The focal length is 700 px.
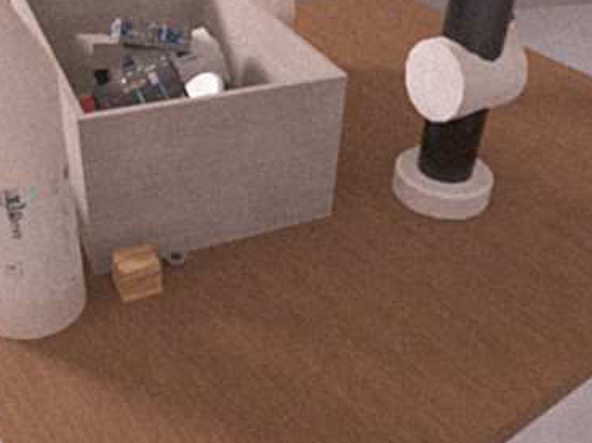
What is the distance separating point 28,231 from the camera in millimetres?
540

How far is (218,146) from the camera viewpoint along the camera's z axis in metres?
0.652

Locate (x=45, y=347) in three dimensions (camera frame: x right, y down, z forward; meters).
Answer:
(-0.212, 0.106, 0.598)

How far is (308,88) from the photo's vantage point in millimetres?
662

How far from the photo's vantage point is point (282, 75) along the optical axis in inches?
31.02

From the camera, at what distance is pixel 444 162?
0.765 m

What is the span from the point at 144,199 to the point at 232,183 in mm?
88

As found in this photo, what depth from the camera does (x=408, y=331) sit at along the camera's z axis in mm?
644

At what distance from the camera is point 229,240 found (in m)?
0.728

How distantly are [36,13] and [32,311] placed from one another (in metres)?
0.451

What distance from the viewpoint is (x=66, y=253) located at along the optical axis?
0.582 m

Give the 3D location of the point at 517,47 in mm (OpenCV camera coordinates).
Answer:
(228, -180, 715)

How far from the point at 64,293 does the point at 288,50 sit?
0.351 metres
